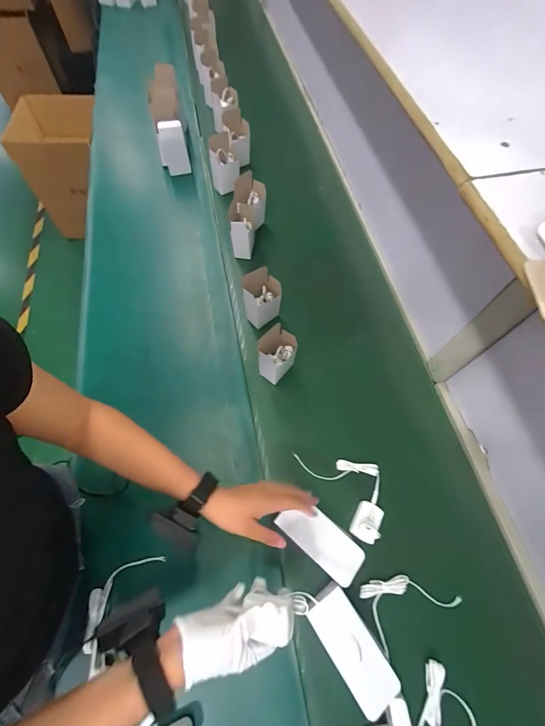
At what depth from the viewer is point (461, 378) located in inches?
25.96

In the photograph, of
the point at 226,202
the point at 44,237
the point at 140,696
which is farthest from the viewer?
the point at 44,237

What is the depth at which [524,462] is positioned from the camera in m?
0.63

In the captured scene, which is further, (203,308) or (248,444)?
(203,308)

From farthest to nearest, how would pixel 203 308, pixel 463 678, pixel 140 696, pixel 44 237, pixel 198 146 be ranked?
pixel 44 237
pixel 198 146
pixel 203 308
pixel 463 678
pixel 140 696

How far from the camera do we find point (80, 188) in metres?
1.66

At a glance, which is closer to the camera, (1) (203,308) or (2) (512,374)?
(2) (512,374)

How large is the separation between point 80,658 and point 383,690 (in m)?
0.43

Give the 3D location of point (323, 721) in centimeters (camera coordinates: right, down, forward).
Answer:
(7.4, 52.5, 46.8)

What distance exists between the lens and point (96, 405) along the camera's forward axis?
413 millimetres

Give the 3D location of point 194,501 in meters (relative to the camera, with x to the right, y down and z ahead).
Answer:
(-0.100, 0.177, 0.410)

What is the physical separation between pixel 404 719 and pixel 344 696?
8.4 cm

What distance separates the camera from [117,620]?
0.34 meters

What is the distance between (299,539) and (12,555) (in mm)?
415

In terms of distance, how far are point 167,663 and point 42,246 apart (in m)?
2.14

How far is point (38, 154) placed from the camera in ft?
5.06

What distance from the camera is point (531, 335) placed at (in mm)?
532

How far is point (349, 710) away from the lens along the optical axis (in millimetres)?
465

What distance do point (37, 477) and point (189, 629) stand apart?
1.130ft

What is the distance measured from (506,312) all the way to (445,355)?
16.0cm

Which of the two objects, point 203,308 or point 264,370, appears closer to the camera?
point 264,370

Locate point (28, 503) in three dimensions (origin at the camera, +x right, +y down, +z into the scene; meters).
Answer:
(-0.374, 0.216, 0.490)

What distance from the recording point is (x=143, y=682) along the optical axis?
0.31 meters
